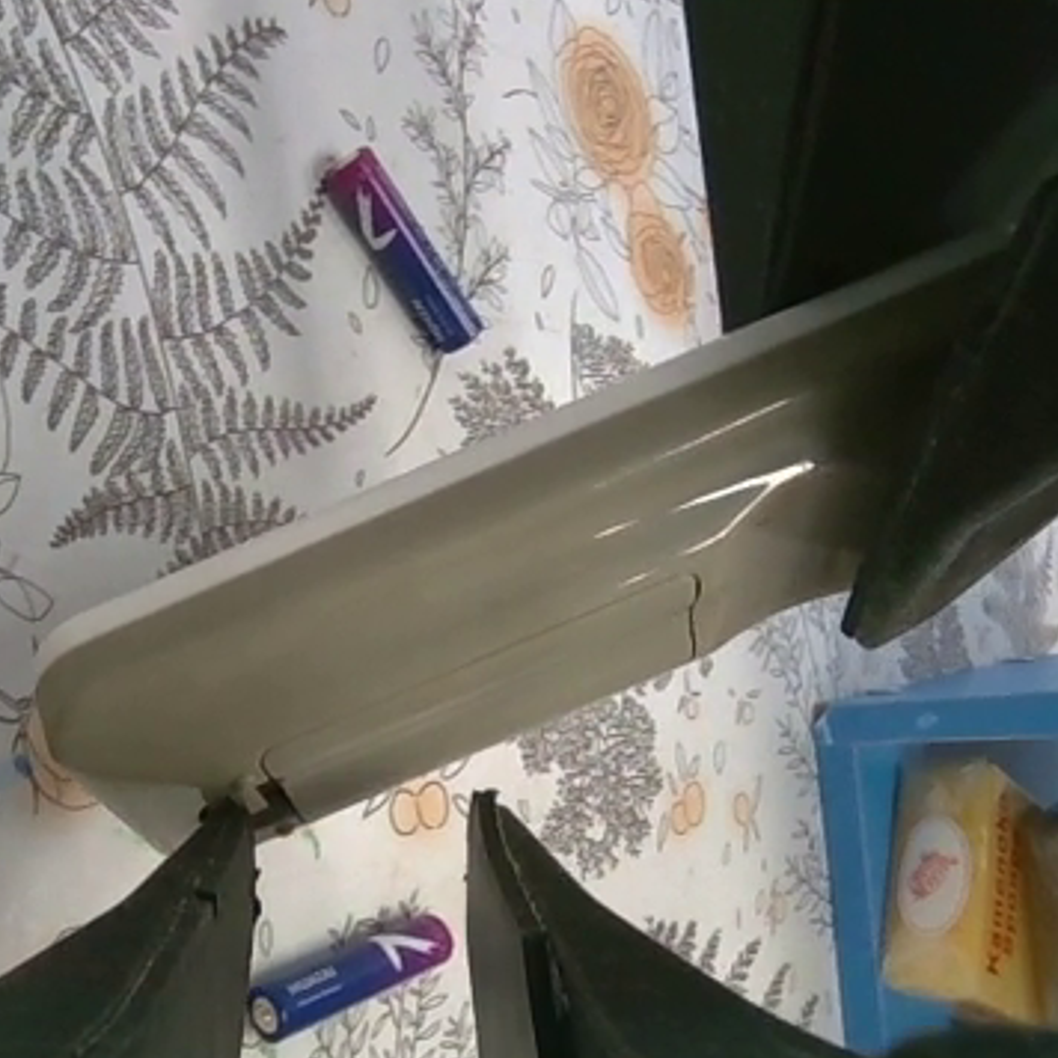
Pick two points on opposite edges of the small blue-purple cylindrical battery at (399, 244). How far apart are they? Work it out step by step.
Real size ≈ 4.2 cm
Edges: (345, 163), (465, 344)
Size in the image = √((465 - 345)² + (344 - 163)²) = 217 px
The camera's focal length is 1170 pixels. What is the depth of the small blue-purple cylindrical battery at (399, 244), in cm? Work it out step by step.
Distance = focal length · real size / size in the image = 1170 · 4.2 / 217 = 22.6 cm
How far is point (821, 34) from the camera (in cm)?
10.9
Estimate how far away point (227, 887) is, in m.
0.12
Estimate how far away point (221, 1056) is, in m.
0.11
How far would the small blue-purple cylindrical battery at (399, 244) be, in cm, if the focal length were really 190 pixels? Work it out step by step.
Distance = focal length · real size / size in the image = 190 · 4.2 / 217 = 3.7 cm
